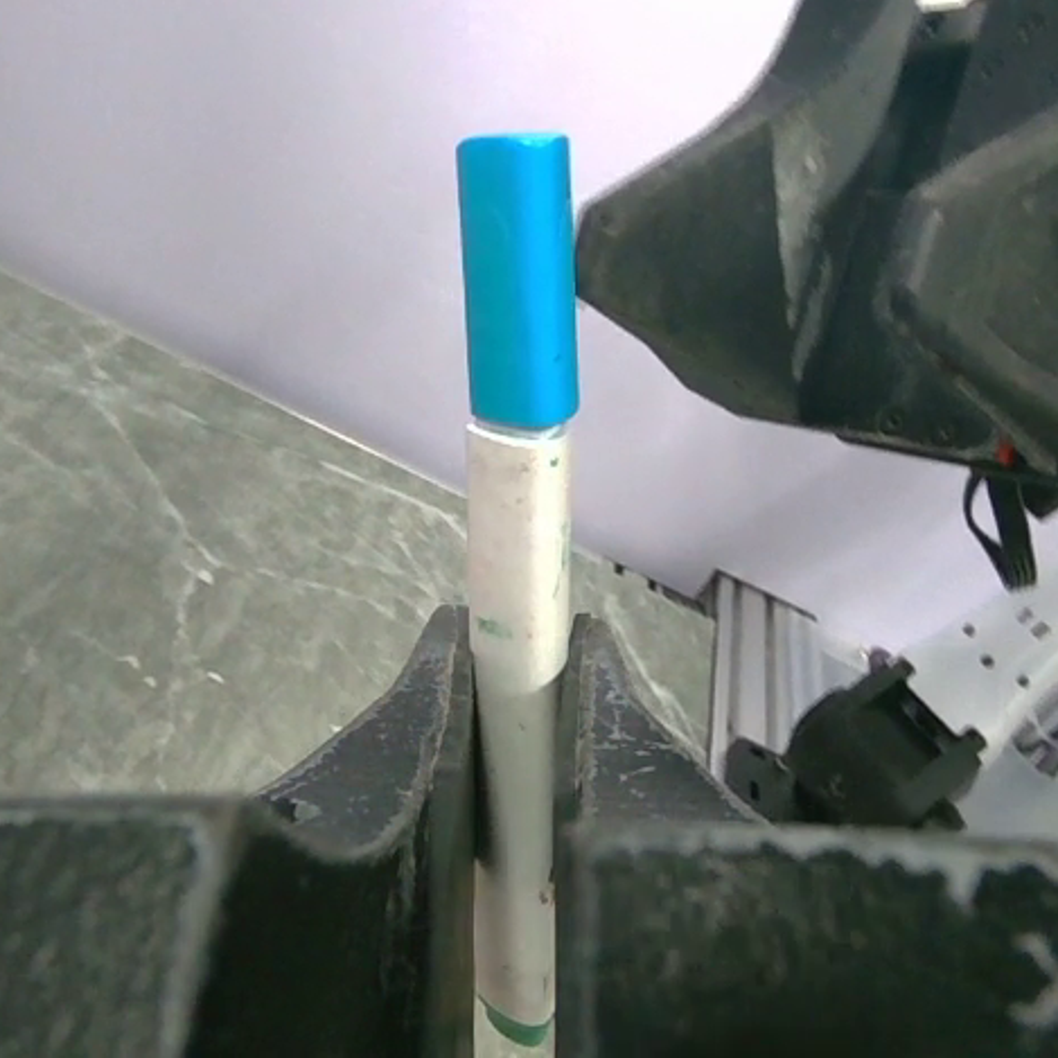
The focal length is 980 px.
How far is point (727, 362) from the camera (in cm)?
16.4
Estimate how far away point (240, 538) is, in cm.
58.5
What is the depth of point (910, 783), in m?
0.45
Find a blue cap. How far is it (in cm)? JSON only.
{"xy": [517, 177], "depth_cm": 9.7}
